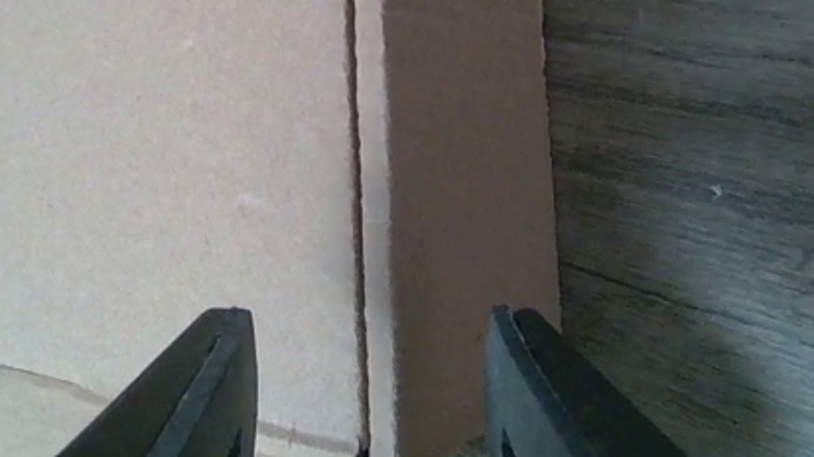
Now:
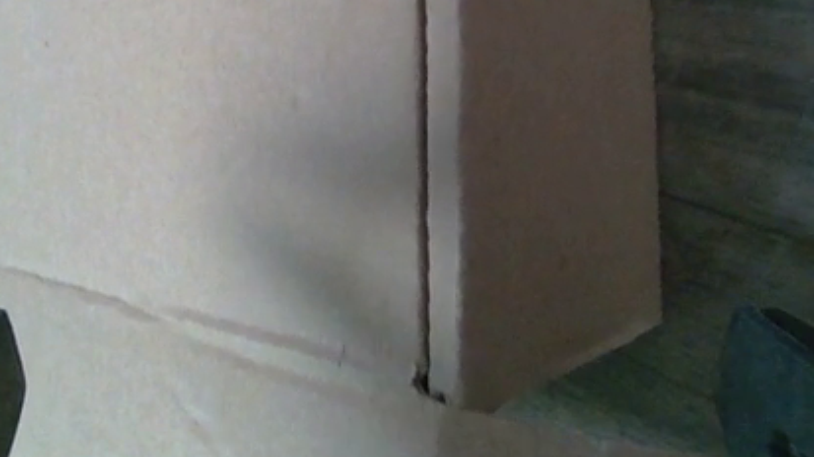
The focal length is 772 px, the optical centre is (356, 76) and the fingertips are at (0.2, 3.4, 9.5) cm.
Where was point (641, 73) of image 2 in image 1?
[540, 160]
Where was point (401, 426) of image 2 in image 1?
out of view
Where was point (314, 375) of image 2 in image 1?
[267, 453]
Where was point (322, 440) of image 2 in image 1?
out of view
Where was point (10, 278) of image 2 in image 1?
out of view
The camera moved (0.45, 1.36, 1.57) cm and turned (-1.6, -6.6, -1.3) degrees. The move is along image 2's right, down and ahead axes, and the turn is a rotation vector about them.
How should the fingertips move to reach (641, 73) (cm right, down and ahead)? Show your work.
Match in image 1: (540, 160)
Lens distortion: small
With the camera's turn undone = (540, 160) rotated by (1.6, 6.6, 1.3) degrees = (635, 146)
Parallax in y = 146 - 73 = 73 px
Pixels from centre = 146 - 76 = 70 px
Depth = (focal length * move down - pixels from centre * move ahead) / parallax = (772 * 1.36 - 70 * 1.57) / 73 = (1049.92 - 109.9) / 73 = 940.02 / 73 = 12.9 cm
Right of the camera = (x - centre x) * depth / focal length = (641 - 356) * 12.9 / 772 = 4.8 cm
Down from the camera = (y - centre y) * depth / focal length = (73 - 76) * 12.9 / 772 = -0.1 cm
From the fingertips = (right, down, depth) - fingertips = (4.8, -0.1, 12.9) - (0.2, 3.4, 9.5) = (4.6, -3.5, 3.4) cm
Between the fingers? no
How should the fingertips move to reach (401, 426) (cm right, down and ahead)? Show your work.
Match in image 1: out of view, so can't triangulate
Depth ~ 9.1 cm
Right of the camera = (x - centre x) * depth / focal length = (401 - 356) * 9.1 / 772 = 0.5 cm
Down from the camera = (y - centre y) * depth / focal length = (426 - 76) * 9.1 / 772 = 4.1 cm
From the fingertips = (right, down, depth) - fingertips = (0.5, 4.1, 9.1) - (0.2, 3.4, 9.5) = (0.3, 0.7, -0.4) cm
Between the fingers? yes
